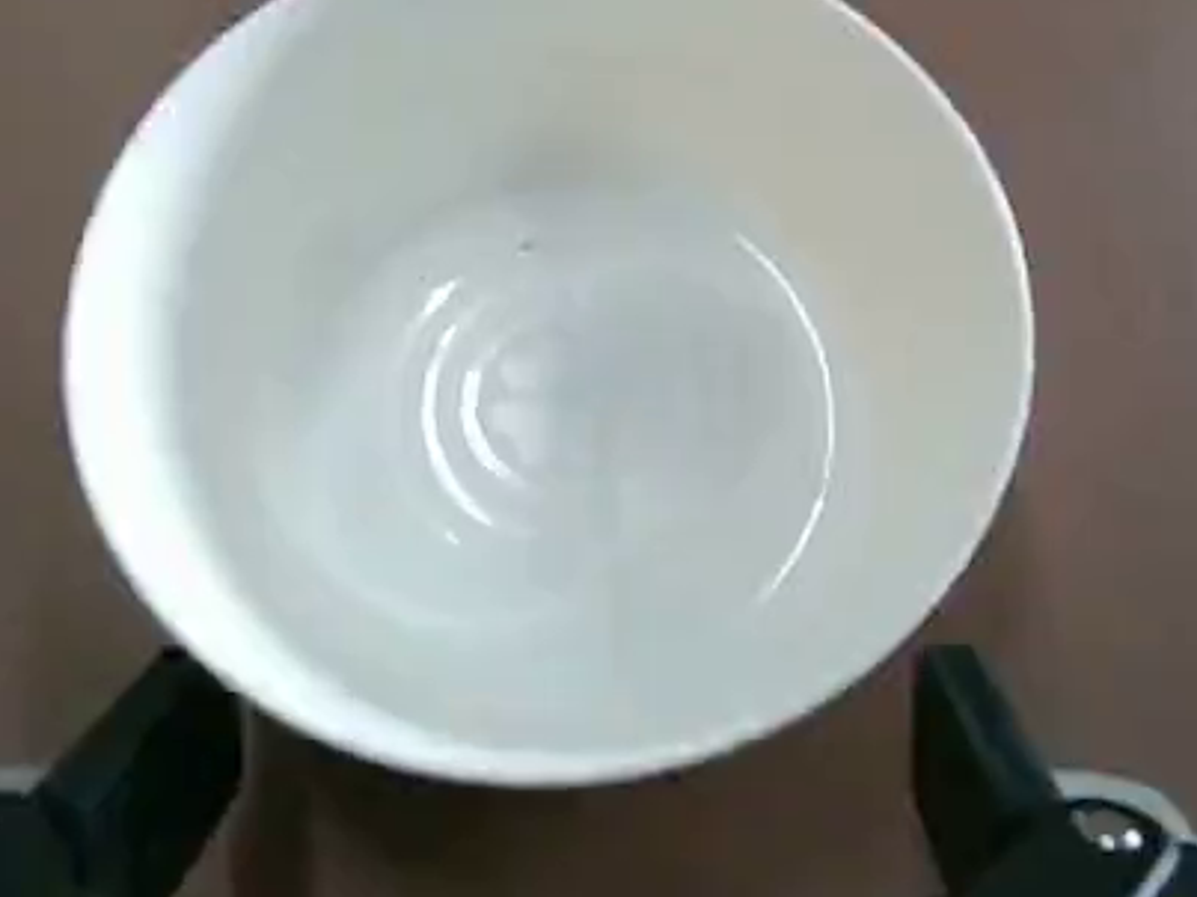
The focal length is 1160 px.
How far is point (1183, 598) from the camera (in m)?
0.177
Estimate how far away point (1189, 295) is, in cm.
20.0
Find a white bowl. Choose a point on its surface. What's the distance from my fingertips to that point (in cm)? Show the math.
Where the fingertips would meet: at (582, 654), depth ≈ 15.6 cm
White bowl: at (550, 360), depth ≈ 18.3 cm
Forward = object depth − fingertip depth = 18.3 − 15.6 = 2.7 cm
Right of the fingertips ≈ -0.6 cm
Down from the fingertips ≈ -3.8 cm
Total distance = √(forward² + right² + down²) = √(2.7² + (-0.6)² + (-3.8)²) = 4.7 cm
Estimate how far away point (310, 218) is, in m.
0.173
